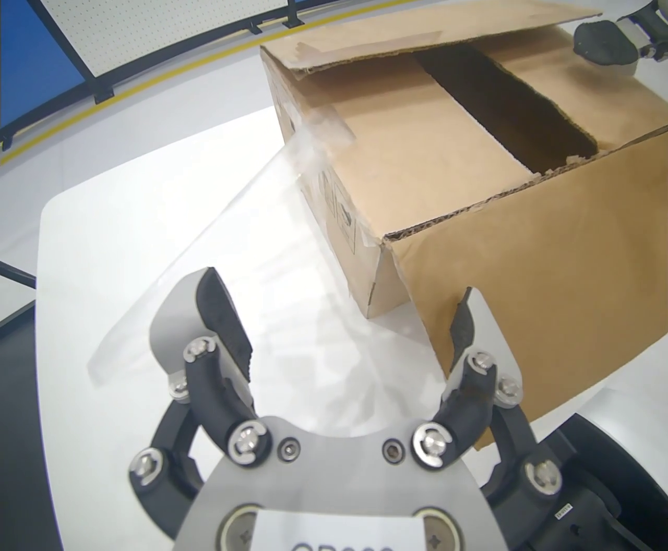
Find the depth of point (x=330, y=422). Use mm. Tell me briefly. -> About 232 mm.
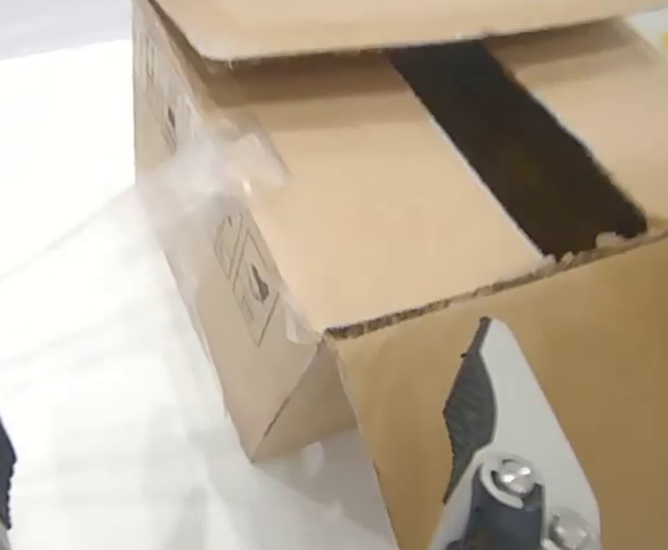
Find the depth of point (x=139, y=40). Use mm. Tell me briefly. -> About 294 mm.
